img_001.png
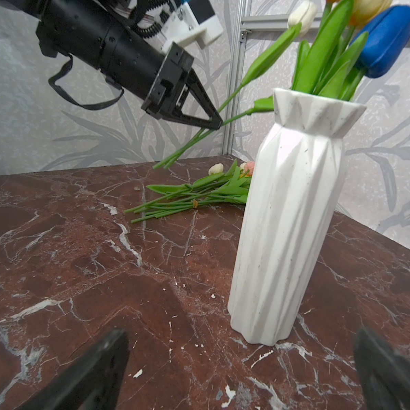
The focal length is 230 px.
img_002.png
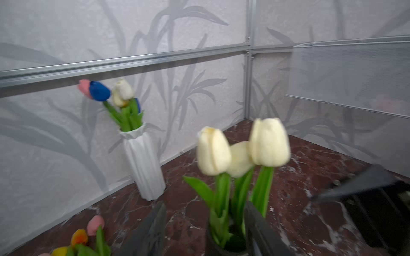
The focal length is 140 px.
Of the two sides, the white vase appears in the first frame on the right.
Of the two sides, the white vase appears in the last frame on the left.
